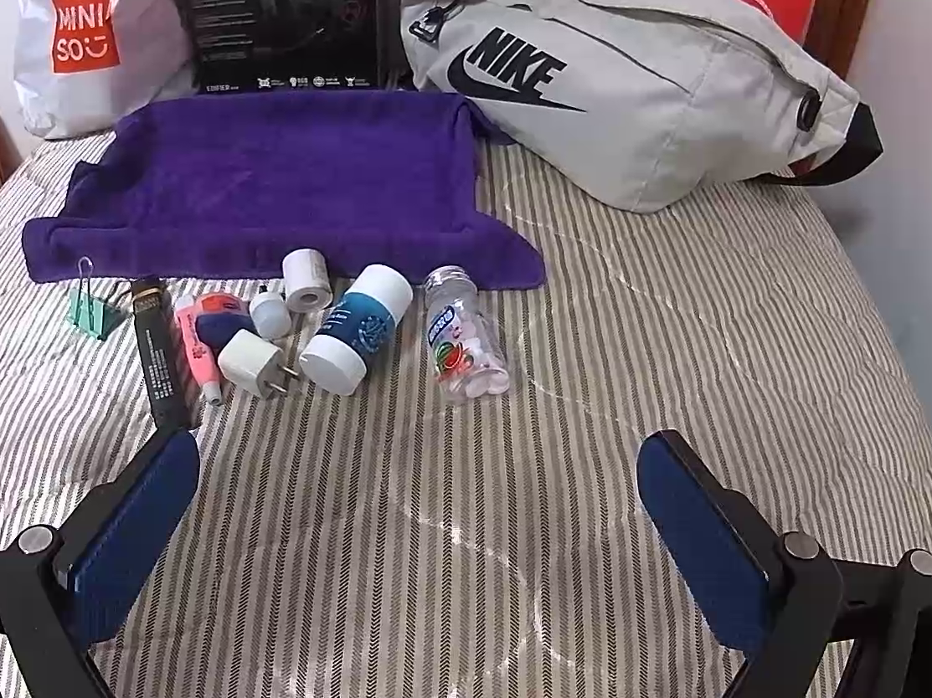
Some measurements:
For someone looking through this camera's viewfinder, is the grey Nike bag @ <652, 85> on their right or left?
right

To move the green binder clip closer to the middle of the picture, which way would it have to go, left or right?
right

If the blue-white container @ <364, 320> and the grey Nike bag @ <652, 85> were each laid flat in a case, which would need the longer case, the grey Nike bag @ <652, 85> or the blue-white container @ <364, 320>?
the grey Nike bag

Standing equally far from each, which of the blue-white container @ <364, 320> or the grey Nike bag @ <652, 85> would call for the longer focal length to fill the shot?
the blue-white container

